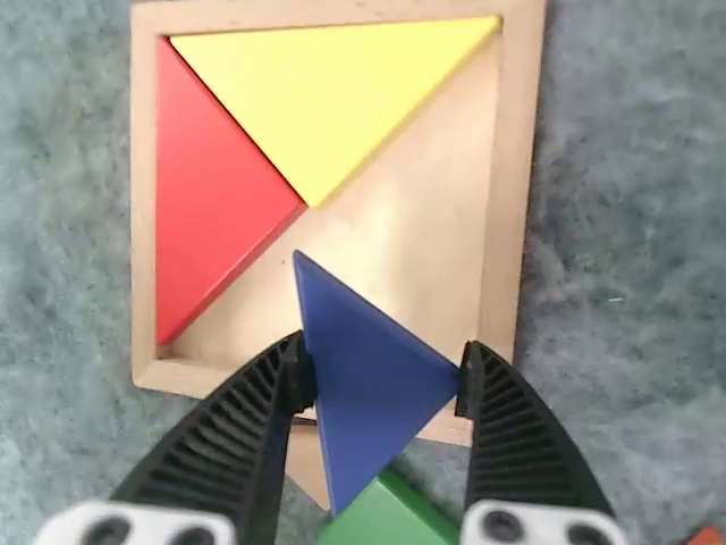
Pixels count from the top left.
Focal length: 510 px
The green square at 390,518 lies at roughly 159 millimeters from the camera.
The surface at 581,34 has a depth from the camera of 131 millimeters.
The depth of the red triangle at 210,206 is 167 millimeters.
The real-world distance between the square wooden tray at 515,170 and the red triangle at 210,206 is approximately 95 millimeters.
The scene depth at the square wooden tray at 515,170 is 137 millimeters.
The Euclidean distance from the surface at 43,419 to the green square at 390,518 measures 158 millimeters.
